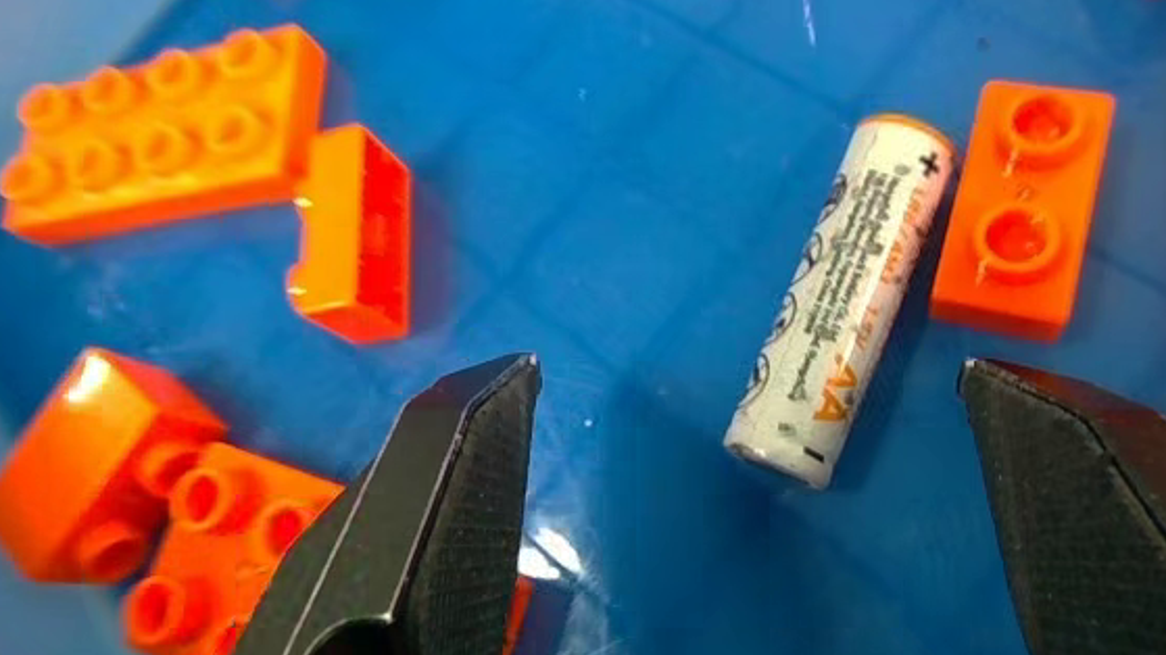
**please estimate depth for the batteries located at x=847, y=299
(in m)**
0.108 meters

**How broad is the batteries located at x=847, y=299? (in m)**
0.014 meters

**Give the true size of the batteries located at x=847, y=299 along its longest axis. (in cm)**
5.2 centimeters

